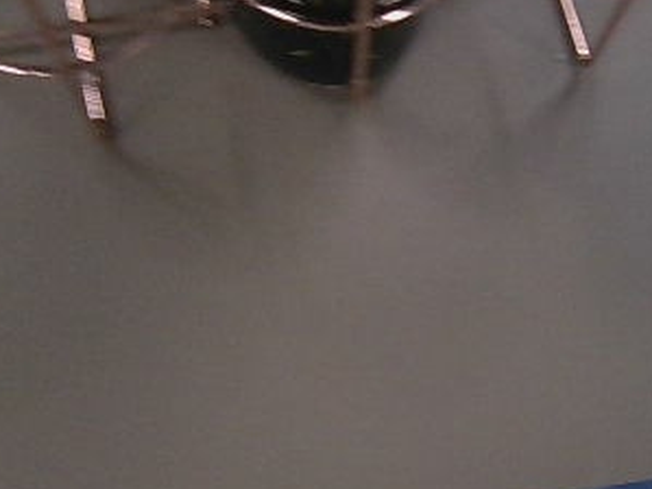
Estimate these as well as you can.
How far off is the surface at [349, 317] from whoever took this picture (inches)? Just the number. 14.6
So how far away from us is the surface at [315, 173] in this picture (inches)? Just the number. 15.2
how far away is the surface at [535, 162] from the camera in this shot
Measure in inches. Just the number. 15.0
